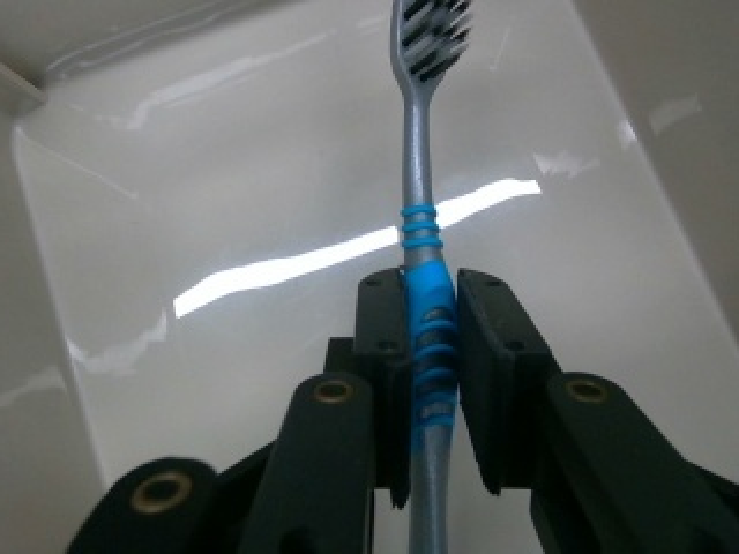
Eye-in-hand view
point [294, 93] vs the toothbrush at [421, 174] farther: point [294, 93]
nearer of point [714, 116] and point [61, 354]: point [714, 116]
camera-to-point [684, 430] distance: 12.9 centimetres
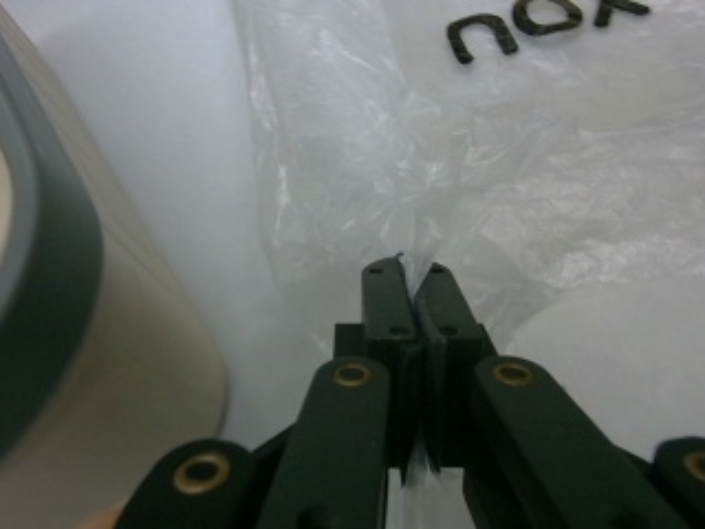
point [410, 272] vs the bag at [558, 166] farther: the bag at [558, 166]
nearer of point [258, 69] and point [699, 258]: point [699, 258]
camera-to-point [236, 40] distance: 22.2 centimetres
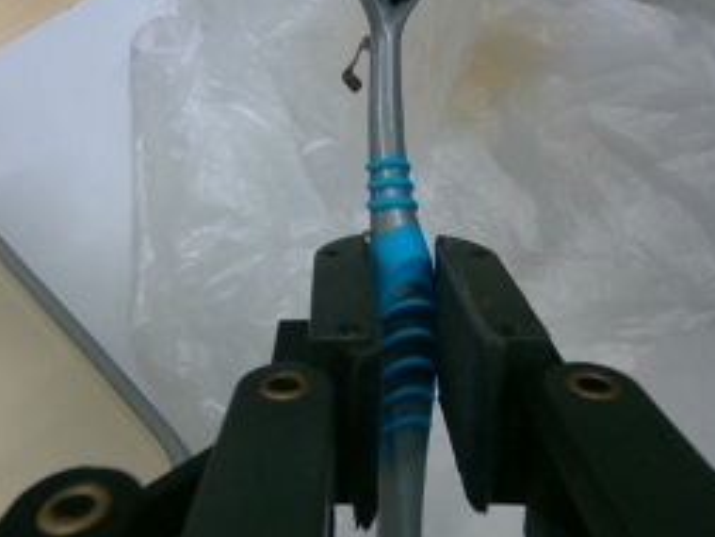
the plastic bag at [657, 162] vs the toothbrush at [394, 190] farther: the plastic bag
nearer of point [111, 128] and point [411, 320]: point [411, 320]
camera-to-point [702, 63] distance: 36.1 centimetres
